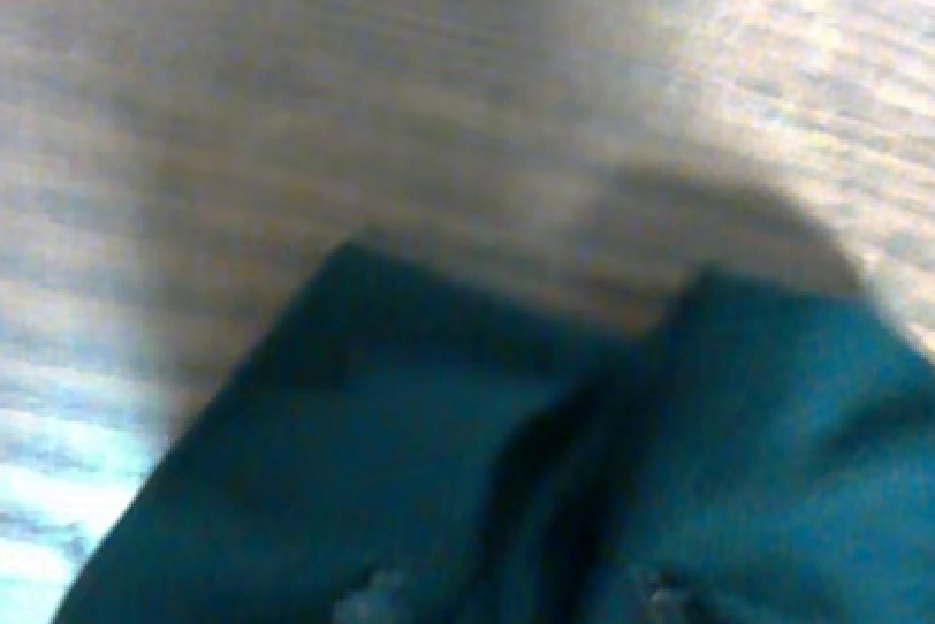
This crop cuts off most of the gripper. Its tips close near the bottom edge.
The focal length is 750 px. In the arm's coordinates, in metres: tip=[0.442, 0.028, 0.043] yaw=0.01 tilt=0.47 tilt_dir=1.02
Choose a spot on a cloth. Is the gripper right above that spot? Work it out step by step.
Cloth: pixel (507, 528)
Where the gripper would land: (446, 501)
Error right in the picture ≈ 0.012 m
Error up in the picture ≈ -0.007 m
Picture right, in the arm's axes = (cos(yaw), sin(yaw)) = (cos(0.01), sin(0.01)) = (1.000, 0.010)
Picture up, in the arm's axes = (-sin(yaw), cos(yaw)) = (-0.010, 1.000)
Move = error right × picture right + error up × picture up = 0.012 × (1.000, 0.010) + (-0.007) × (-0.010, 1.000) = (0.012, -0.007) m
Goal = tip + move = (0.442, 0.028) + (0.012, -0.007) = (0.454, 0.021) m
Distance to move = √(0.012² + (-0.007)²) = 0.014 m
Lined up (within 0.02 m)? 0.014 < 0.02, so yes
